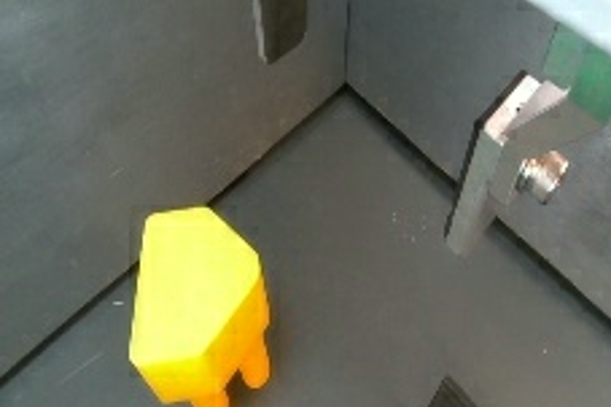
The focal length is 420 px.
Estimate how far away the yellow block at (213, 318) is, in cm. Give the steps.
Physical size ≈ 6.5 cm
Edges: (135, 318), (267, 318)
Size in pixels = 267 - 135 = 132 px
Distance from the camera = focal length * physical size / size in pixels = 420 * 6.5 / 132 = 20.7 cm
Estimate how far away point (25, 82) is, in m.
0.28
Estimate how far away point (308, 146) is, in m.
0.38
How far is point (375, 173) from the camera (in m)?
0.37
